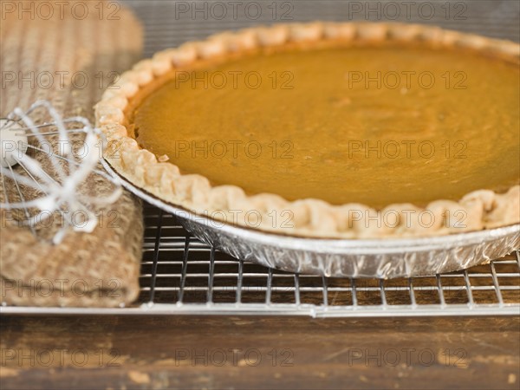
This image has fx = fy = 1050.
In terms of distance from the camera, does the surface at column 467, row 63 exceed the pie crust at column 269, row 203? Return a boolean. true
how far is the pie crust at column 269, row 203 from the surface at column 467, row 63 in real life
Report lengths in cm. 22.3 cm
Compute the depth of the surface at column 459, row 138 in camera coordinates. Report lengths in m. 0.590 m
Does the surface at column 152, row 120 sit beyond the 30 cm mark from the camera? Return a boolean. true
